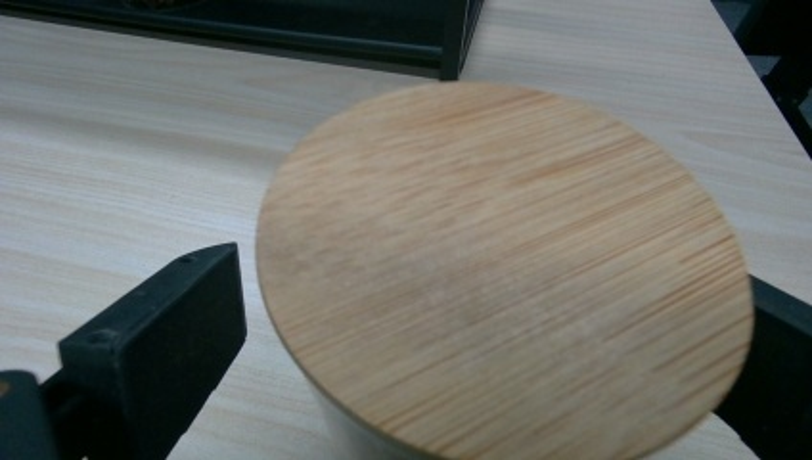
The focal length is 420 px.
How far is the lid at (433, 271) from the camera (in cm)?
5.4
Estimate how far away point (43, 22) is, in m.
0.285
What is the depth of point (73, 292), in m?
0.148
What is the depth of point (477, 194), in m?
0.060
